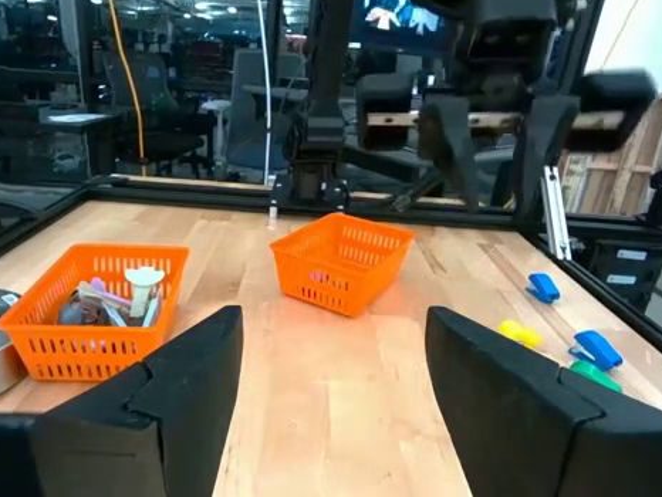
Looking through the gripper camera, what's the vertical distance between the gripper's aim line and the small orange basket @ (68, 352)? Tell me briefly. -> Roughly 5.1 inches down.
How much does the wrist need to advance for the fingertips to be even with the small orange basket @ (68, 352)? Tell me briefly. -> The small orange basket @ (68, 352) is 7.4 inches ahead.
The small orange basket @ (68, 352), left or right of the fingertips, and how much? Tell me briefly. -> From here, 6.7 inches left.
